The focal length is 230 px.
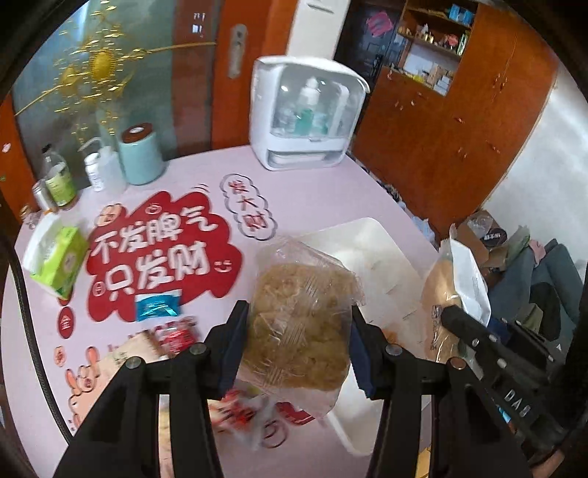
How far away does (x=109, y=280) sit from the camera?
314 mm

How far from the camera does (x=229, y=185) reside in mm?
513

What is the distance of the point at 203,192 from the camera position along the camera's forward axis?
0.483 metres

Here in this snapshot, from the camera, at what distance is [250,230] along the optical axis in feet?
1.457

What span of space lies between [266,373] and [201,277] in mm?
305

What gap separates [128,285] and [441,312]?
1.454ft

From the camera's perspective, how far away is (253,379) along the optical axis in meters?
0.097

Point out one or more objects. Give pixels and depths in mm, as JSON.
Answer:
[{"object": "blue packet", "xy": [158, 303], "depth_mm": 300}, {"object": "white bin", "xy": [371, 235], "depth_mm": 416}, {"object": "pink desk", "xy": [315, 191], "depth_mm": 555}, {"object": "red packet", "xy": [175, 333], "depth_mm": 270}]

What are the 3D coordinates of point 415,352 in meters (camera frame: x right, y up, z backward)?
(0.226, -0.189, -0.341)

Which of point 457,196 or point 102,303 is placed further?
point 457,196

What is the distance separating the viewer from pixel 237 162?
573 mm

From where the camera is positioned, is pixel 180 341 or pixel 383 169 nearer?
pixel 180 341

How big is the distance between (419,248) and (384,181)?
67.17 inches

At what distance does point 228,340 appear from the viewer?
84 mm

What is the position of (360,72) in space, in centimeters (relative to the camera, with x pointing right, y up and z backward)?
(86.8, 225.1, -212.5)

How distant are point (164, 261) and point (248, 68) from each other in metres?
0.520

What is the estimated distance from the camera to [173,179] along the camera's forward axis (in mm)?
494

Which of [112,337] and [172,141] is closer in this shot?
[112,337]
